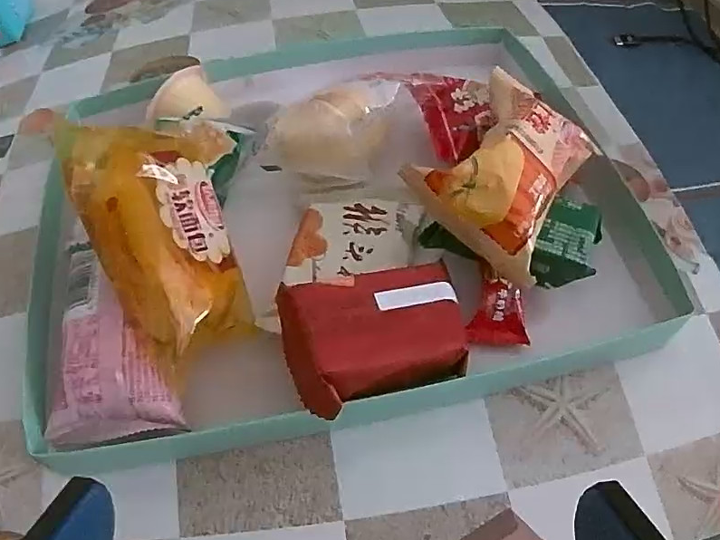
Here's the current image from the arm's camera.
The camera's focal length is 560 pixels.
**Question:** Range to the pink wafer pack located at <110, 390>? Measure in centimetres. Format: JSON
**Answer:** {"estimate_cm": 20.4}

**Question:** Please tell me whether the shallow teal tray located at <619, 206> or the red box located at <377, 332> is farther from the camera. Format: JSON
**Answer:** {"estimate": "shallow teal tray"}

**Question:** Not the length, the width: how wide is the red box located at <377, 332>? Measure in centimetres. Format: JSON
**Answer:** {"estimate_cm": 4.5}

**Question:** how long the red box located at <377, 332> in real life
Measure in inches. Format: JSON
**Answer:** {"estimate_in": 2.6}

